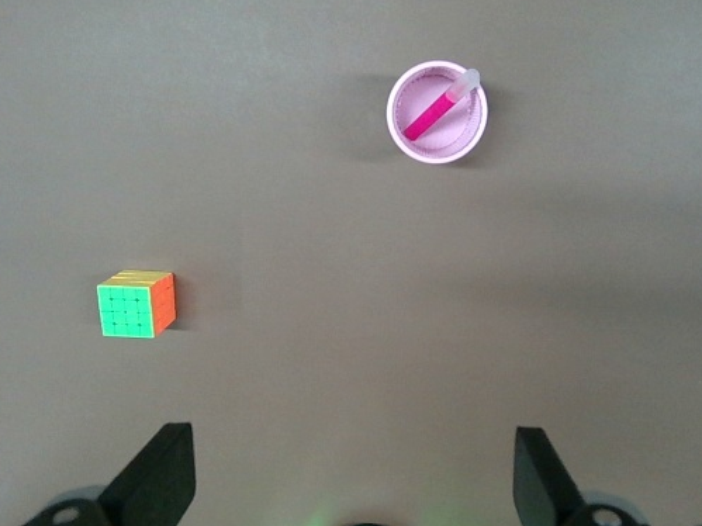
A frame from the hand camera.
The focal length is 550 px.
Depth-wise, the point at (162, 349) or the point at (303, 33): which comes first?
the point at (303, 33)

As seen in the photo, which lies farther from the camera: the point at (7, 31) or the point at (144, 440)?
the point at (144, 440)

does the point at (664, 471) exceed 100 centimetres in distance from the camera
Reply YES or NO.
NO

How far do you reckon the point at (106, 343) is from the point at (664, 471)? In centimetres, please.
71 centimetres

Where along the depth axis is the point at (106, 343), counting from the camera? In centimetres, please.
69 centimetres

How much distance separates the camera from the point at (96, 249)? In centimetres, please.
66 centimetres

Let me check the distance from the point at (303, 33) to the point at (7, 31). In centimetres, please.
32 centimetres

